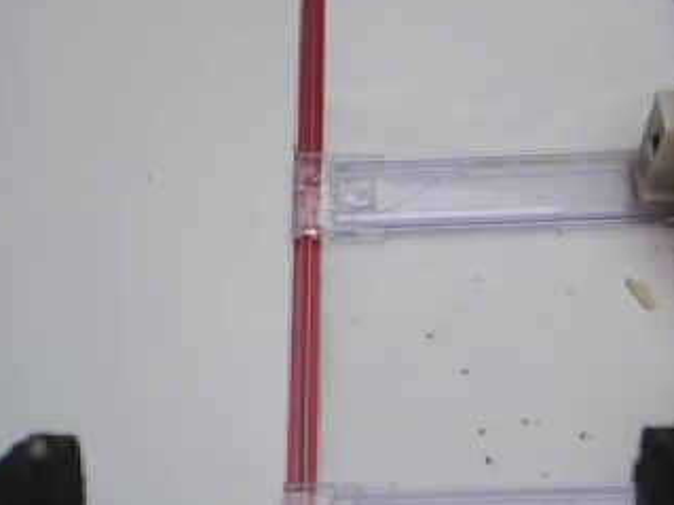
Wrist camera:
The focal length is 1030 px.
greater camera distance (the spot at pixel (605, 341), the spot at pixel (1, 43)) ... The spot at pixel (1, 43).
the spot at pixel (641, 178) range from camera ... 38.5cm.
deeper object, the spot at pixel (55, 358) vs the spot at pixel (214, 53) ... The spot at pixel (214, 53).
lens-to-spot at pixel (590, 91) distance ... 42.4cm.
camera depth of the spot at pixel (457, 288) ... 37.6cm.
